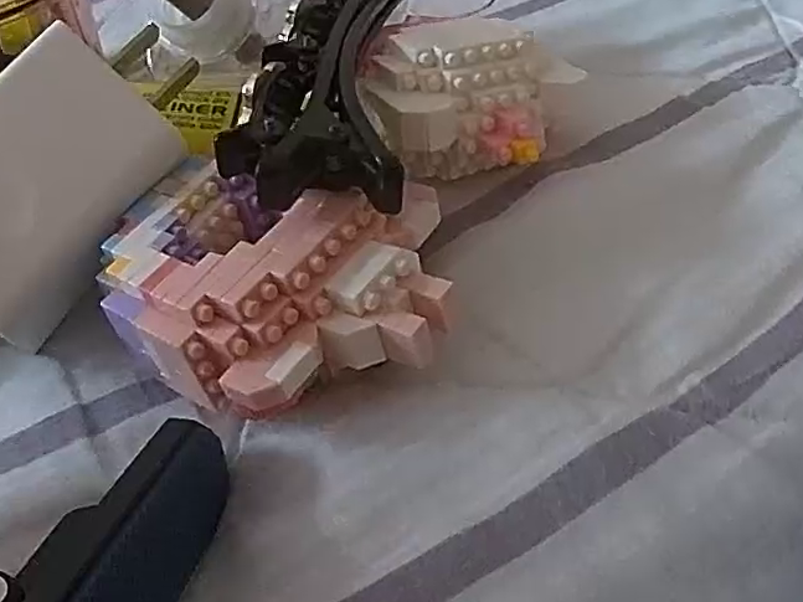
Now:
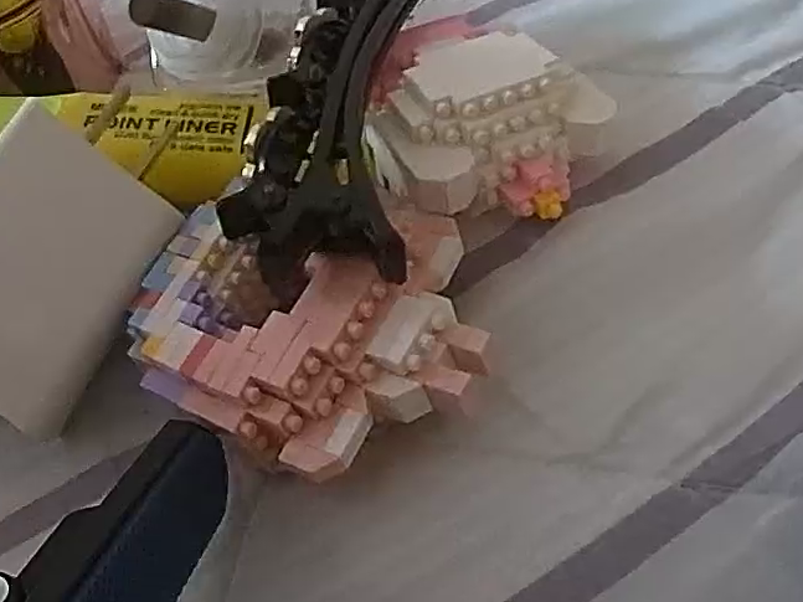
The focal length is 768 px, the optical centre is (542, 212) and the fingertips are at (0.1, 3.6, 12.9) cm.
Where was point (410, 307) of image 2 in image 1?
[375, 252]
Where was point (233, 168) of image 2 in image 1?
[224, 128]
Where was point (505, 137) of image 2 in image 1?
[484, 87]
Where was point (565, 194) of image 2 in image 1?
[540, 145]
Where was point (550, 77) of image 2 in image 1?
[525, 41]
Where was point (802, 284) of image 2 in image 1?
[774, 232]
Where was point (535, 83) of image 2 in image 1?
[511, 44]
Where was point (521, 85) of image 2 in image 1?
[499, 44]
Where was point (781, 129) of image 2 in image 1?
[745, 111]
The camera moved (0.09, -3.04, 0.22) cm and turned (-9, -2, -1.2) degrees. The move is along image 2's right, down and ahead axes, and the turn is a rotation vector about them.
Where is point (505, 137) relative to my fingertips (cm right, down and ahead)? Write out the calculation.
Match in image 1: (484, 87)
Lens distortion: small
Without the rotation = (484, 87) rotated by (9, 2, 1.2) degrees = (513, -42)
Shift in y = -42 - 137 = -179 px
Pixels from centre = -42 - 212 = -254 px
Depth = (focal length × move down - pixels from centre × move ahead) / shift = (768 × (-3.04) - (-254) × 0.22) / (-179) = (-2334.72 - (-55.88)) / (-179) = -2278.84 / (-179) = 12.7 cm
Right of the camera = (x - centre x) × depth / focal length = (505 - 542) × 12.7 / 768 = -0.6 cm
Down from the camera = (y - centre y) × depth / focal length = (137 - 212) × 12.7 / 768 = -1.2 cm
From the fingertips = (right, down, depth) - fingertips = (-0.6, -1.2, 12.7) - (0.1, 3.6, 12.9) = (-0.7, -4.8, -0.2) cm
Between the fingers? no
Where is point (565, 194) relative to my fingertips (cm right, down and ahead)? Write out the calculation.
Match in image 1: (540, 145)
Lens distortion: small
Without the rotation = (540, 145) rotated by (9, 2, 1.2) degrees = (570, 21)
Shift in y = 21 - 194 = -173 px
Pixels from centre = 21 - 212 = -191 px
Depth = (focal length × move down - pixels from centre × move ahead) / shift = (768 × (-3.04) - (-191) × 0.22) / (-173) = (-2334.72 - (-42.02)) / (-173) = -2292.7 / (-173) = 13.3 cm
Right of the camera = (x - centre x) × depth / focal length = (565 - 542) × 13.3 / 768 = 0.4 cm
Down from the camera = (y - centre y) × depth / focal length = (194 - 212) × 13.3 / 768 = -0.3 cm
From the fingertips = (right, down, depth) - fingertips = (0.4, -0.3, 13.3) - (0.1, 3.6, 12.9) = (0.3, -3.9, 0.4) cm
Between the fingers? no
